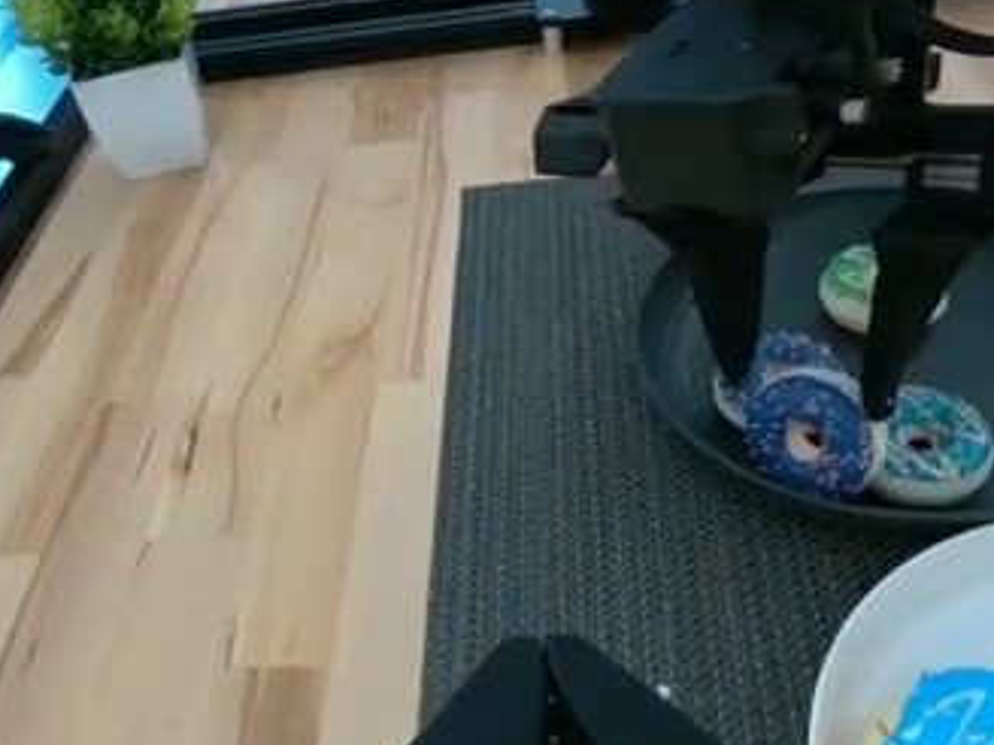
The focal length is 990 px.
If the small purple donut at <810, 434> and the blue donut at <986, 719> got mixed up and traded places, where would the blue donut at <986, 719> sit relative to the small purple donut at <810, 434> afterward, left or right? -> left
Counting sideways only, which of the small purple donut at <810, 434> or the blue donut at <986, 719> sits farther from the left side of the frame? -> the blue donut
